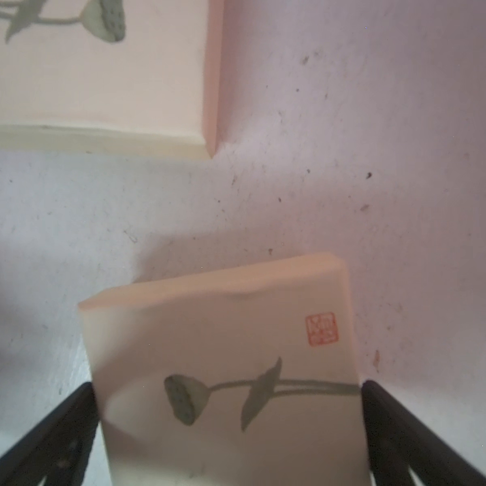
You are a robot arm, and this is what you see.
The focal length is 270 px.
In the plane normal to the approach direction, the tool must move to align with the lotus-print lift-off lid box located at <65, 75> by 53 millimeters to the left and 94 millimeters up.
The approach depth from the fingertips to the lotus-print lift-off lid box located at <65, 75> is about 38 millimeters.
